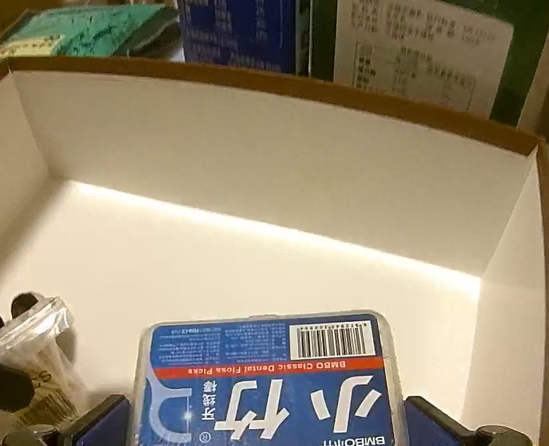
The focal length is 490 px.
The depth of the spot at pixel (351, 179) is 11.3 inches.
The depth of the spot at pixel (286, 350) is 5.2 inches.
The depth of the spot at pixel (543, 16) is 7.8 inches.
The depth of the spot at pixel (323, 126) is 10.6 inches.
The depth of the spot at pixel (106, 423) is 4.2 inches.
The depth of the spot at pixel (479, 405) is 8.8 inches.
